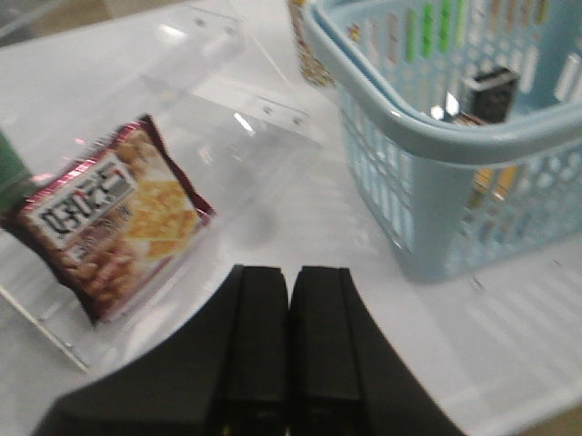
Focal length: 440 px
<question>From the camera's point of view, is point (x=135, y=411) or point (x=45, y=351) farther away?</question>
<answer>Point (x=45, y=351)</answer>
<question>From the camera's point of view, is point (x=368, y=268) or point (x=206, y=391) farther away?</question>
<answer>Point (x=368, y=268)</answer>
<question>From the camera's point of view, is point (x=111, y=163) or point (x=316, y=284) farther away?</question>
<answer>Point (x=111, y=163)</answer>
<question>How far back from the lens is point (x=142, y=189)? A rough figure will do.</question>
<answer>~39 centimeters</answer>
